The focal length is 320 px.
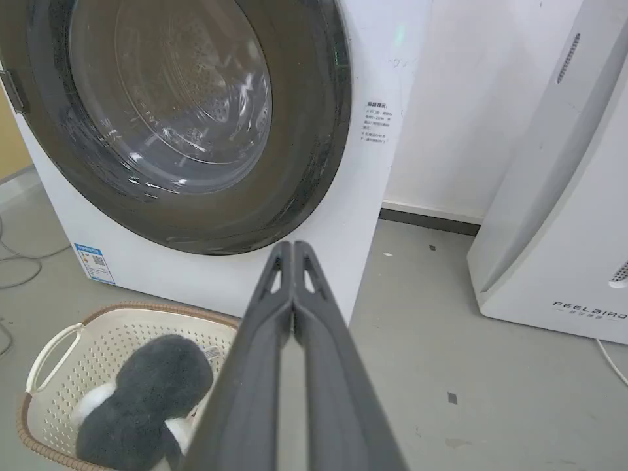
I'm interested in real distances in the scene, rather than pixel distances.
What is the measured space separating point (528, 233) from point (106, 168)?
76.6 cm

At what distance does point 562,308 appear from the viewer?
0.70 meters

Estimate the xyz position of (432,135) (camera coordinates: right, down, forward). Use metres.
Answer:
(0.310, -0.264, 0.865)

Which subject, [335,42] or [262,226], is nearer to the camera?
[335,42]

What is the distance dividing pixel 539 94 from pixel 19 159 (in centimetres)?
152.3

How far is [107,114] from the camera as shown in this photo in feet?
1.54

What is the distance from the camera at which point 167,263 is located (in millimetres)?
610

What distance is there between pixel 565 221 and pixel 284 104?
52.0 cm

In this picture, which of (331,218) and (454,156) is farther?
(454,156)

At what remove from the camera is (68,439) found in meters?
0.43

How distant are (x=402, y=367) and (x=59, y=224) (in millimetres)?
1024

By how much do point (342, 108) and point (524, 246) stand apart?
527 mm

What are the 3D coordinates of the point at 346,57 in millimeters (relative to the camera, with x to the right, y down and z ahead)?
(32, -173, 312)

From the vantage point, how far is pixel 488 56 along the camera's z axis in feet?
2.44

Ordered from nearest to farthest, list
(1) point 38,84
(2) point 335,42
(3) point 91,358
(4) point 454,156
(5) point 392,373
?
(2) point 335,42
(1) point 38,84
(3) point 91,358
(5) point 392,373
(4) point 454,156

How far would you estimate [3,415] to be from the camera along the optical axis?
491 mm

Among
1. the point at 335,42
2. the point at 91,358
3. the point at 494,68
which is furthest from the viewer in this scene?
the point at 494,68

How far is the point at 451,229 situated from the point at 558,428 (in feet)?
1.86

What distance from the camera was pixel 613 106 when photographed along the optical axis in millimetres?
458

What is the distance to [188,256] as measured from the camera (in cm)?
58.6

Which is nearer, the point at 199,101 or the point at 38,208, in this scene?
the point at 199,101

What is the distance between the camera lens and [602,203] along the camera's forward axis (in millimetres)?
533

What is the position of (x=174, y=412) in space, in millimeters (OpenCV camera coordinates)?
(-203, 261, 455)
